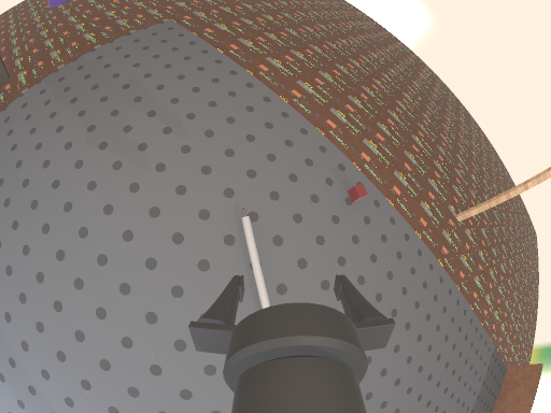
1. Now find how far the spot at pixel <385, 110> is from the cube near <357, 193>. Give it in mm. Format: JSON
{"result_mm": 1746}
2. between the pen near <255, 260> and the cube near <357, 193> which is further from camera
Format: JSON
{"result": "cube"}
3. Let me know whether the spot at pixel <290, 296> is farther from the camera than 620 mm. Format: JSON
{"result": false}
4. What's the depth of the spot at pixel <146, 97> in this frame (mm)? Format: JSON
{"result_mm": 307}
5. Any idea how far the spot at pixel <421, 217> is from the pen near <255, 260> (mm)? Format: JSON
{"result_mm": 1478}
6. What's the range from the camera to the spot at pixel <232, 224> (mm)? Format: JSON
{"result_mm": 284}
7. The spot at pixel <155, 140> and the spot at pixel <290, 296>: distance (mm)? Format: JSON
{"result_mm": 270}
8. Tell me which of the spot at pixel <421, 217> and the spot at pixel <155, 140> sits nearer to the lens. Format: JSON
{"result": "spot at pixel <155, 140>"}
